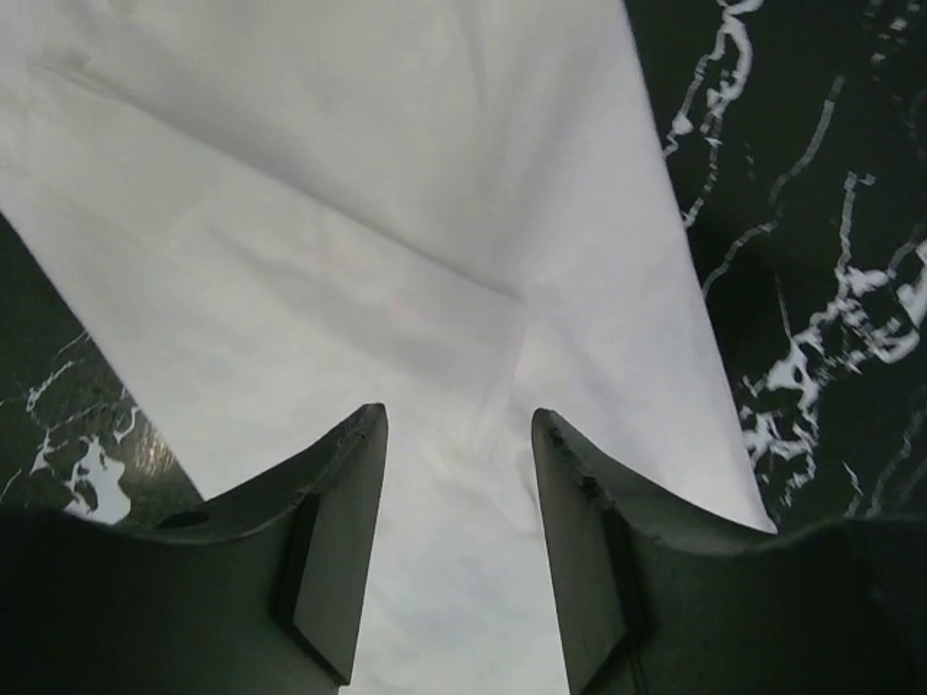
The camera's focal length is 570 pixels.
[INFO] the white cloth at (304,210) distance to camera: 20.8 cm
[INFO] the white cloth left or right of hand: Left
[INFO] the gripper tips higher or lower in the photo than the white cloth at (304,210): Lower
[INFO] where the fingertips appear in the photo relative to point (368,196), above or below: Below
